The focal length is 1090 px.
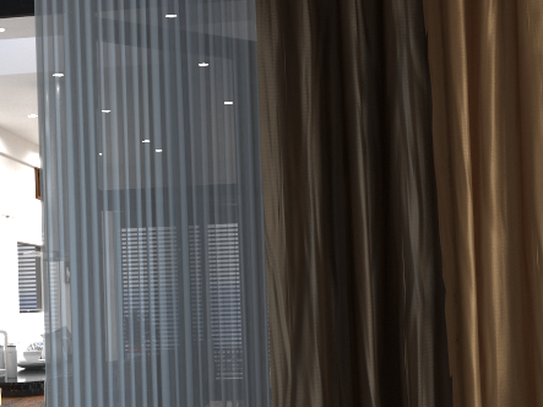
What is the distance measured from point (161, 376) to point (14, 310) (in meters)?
9.99

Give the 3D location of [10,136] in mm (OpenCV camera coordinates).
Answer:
(-2943, -758, 12117)

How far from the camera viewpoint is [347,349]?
2352 mm

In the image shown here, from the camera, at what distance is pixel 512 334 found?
7.74ft

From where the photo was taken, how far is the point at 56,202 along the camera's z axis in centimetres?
252

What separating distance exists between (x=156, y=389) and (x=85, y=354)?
7.2 inches

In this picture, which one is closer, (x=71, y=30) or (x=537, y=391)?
(x=537, y=391)

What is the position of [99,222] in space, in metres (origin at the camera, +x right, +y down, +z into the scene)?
(-0.40, 0.04, 2.51)

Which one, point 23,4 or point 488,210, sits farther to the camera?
point 23,4

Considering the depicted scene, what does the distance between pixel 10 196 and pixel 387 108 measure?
405 inches

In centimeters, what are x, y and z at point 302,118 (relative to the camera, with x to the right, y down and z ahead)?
(6, -18, 236)

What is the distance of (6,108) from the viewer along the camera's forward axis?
35.2 feet

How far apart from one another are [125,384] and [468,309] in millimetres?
787

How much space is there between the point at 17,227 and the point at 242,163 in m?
10.3

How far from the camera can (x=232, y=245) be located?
2.46 m

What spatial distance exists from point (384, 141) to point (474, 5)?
0.35 meters

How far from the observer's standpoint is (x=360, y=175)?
7.66 ft

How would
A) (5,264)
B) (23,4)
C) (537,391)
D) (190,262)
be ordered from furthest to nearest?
(5,264) > (23,4) > (190,262) > (537,391)

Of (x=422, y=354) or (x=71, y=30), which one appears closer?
(x=422, y=354)

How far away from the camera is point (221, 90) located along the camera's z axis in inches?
99.0

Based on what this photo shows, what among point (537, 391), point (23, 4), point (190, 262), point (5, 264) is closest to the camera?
point (537, 391)

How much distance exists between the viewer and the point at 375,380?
7.53ft

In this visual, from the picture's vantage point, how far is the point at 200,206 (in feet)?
8.18
